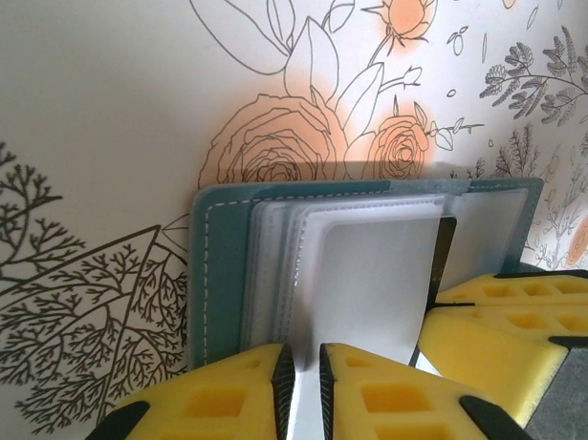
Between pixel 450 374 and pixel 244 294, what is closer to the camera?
pixel 244 294

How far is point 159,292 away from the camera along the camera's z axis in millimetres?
78

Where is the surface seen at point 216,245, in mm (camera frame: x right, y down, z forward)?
(-16, 5, 78)

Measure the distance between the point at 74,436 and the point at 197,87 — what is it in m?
0.076

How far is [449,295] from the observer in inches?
5.18

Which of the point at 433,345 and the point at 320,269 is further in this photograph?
the point at 433,345

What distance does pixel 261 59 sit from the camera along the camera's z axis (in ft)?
0.245

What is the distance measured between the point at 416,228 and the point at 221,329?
6.1cm

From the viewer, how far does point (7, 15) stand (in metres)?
0.051

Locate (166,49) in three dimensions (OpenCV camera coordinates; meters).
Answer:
(-0.022, -0.029, 0.064)

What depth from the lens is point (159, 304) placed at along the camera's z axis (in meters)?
0.079

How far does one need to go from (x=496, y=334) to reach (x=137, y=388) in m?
0.097

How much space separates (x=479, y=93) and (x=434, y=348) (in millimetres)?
87

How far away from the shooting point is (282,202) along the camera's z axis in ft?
0.268

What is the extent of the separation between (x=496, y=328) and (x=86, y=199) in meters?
0.110

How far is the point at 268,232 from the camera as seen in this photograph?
0.263ft

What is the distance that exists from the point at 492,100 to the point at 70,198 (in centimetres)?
13.3

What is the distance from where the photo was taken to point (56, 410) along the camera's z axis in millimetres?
73

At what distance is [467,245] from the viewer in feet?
0.444

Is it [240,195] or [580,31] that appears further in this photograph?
[580,31]

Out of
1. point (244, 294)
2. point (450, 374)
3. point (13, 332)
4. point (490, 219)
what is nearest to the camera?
point (13, 332)

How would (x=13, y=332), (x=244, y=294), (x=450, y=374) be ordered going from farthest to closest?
(x=450, y=374) > (x=244, y=294) > (x=13, y=332)

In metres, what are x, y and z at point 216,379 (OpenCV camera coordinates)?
(-0.015, 0.030, 0.071)
